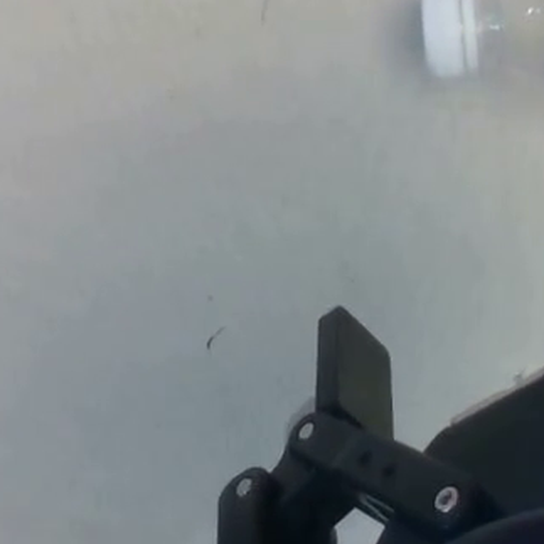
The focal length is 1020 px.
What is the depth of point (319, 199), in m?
0.45
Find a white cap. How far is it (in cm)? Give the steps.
Location: (450, 24)
Endpoints: (423, 31), (475, 27)
Size in pixels = √((475 − 423)² + (31 − 27)²) = 52 px
Real size ≈ 1.8 cm
Depth = focal length × real size / size in pixels = 1020 × 1.8 / 52 = 35.3 cm
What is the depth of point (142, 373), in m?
0.53
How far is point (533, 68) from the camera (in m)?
0.36
